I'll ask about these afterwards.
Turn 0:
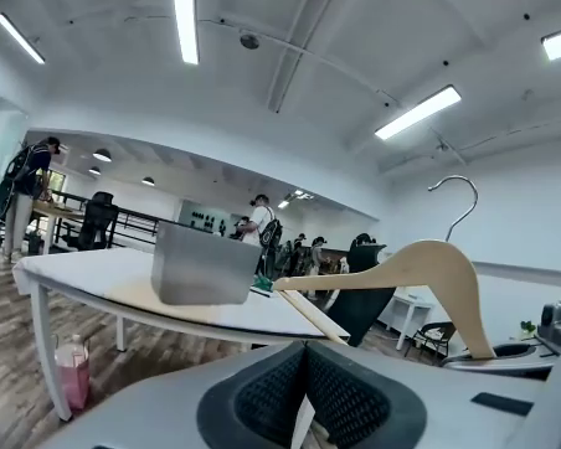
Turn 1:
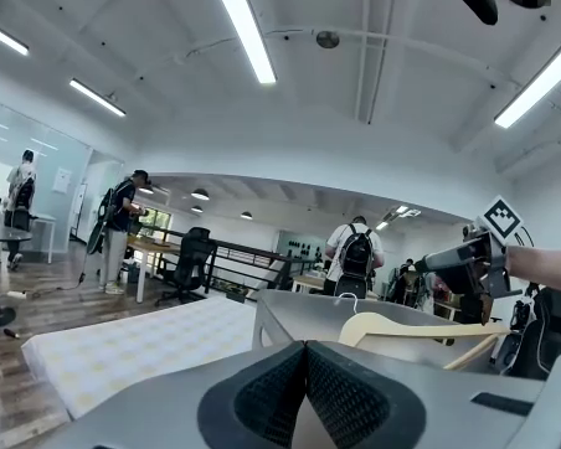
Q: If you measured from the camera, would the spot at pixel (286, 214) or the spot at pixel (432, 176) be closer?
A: The spot at pixel (432, 176)
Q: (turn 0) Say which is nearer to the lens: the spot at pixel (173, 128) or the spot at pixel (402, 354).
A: The spot at pixel (402, 354)
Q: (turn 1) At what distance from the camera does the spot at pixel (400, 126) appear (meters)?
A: Roughly 2.99 m
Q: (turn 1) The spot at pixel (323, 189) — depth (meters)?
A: Roughly 3.34 m
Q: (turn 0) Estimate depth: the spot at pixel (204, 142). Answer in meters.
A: Roughly 3.53 m
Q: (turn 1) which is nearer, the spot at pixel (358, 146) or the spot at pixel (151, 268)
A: The spot at pixel (358, 146)
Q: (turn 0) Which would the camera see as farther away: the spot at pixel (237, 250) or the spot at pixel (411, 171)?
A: The spot at pixel (411, 171)
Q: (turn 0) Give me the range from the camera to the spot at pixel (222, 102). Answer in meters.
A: Roughly 3.58 m
